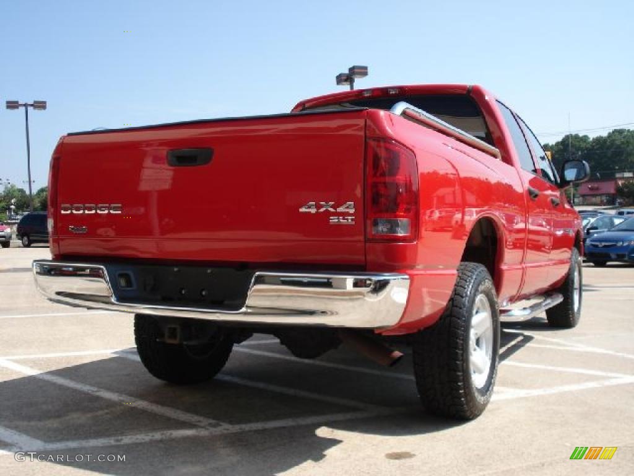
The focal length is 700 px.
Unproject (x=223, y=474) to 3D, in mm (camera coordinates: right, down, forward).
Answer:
(-410, 1040, 3094)

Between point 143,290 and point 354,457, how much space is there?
137 centimetres

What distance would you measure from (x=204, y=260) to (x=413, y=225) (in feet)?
3.58

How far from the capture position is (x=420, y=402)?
165 inches

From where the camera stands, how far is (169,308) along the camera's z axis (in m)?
3.49

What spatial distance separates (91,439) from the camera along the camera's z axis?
142 inches

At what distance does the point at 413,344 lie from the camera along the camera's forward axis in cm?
372

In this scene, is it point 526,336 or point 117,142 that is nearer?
point 117,142

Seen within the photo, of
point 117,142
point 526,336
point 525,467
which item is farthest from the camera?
point 526,336

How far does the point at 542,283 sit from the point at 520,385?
1291 millimetres

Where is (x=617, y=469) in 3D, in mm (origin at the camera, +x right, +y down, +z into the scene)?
(1356, 1043, 3170)

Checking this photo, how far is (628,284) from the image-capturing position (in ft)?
40.2

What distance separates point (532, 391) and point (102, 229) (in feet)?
9.51

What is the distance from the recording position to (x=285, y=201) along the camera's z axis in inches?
131

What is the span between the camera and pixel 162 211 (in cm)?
362

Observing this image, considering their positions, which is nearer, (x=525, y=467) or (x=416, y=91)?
(x=525, y=467)

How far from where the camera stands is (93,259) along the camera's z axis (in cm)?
392

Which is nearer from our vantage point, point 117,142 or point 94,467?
point 94,467

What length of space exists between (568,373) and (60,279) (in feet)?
11.8

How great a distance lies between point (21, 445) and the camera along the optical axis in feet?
11.5

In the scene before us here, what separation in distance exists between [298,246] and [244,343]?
11.4 feet

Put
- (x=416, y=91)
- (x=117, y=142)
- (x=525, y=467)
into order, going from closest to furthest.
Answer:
(x=525, y=467) → (x=117, y=142) → (x=416, y=91)

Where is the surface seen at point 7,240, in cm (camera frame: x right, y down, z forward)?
(-1395, 10, 3162)
